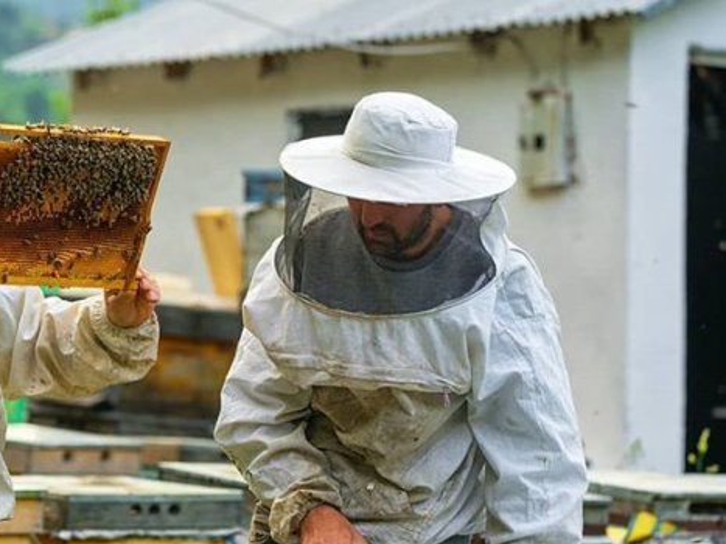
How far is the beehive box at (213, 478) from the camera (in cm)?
1248.9
